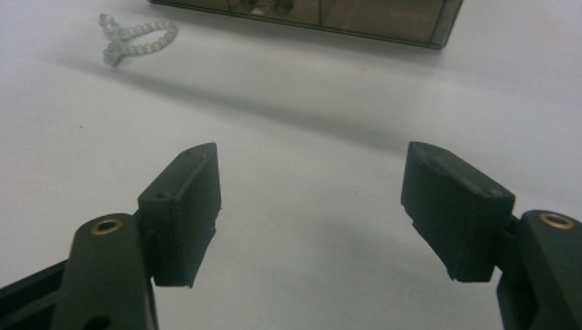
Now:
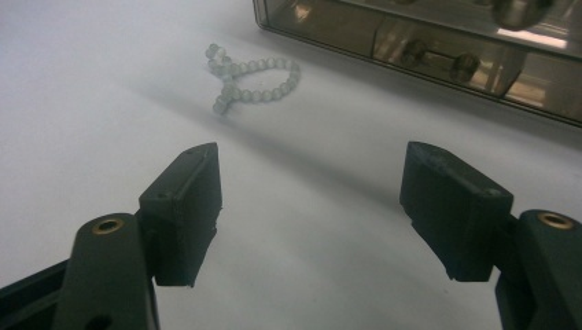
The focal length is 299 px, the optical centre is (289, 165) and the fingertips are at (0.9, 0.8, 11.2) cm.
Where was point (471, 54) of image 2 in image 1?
out of view
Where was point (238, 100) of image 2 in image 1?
[127, 54]
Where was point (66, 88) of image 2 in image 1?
out of view
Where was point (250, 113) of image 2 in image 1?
[137, 62]
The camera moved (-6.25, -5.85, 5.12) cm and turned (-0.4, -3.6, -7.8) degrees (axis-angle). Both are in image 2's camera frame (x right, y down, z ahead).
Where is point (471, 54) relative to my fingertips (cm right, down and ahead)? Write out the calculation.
Match in image 1: out of view, so can't triangulate
Estimated depth: about 14.5 cm
Right of the camera = (x - centre x) * depth / focal length = (471 - 289) * 14.5 / 299 = 8.8 cm
Down from the camera = (y - centre y) * depth / focal length = (54 - 165) * 14.5 / 299 = -5.4 cm
Offset = (right, down, depth) - fingertips = (8.8, -5.4, 14.5) - (0.9, 0.8, 11.2) = (7.9, -6.2, 3.3) cm
If I closed now, would that point be between the fingertips? no
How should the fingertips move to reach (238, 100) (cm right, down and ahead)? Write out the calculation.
Match in image 1: (127, 54)
Lens distortion: small
Corrected for the turn = (127, 54) rotated by (0.4, 3.6, 7.8) degrees = (166, 36)
Disparity in x = 166 - 238 = -72 px
Pixels from centre = 166 - 289 = -123 px
Depth = (focal length * move right - pixels from centre * move ahead) / disparity = (299 * (-6.25) - (-123) * 5.12) / (-72) = (-1868.75 - (-629.76)) / (-72) = -1238.99 / (-72) = 17.2 cm
Right of the camera = (x - centre x) * depth / focal length = (238 - 289) * 17.2 / 299 = -2.9 cm
Down from the camera = (y - centre y) * depth / focal length = (100 - 165) * 17.2 / 299 = -3.7 cm
Offset = (right, down, depth) - fingertips = (-2.9, -3.7, 17.2) - (0.9, 0.8, 11.2) = (-3.8, -4.5, 6.0) cm
If I closed now, would that point be between the fingertips? no
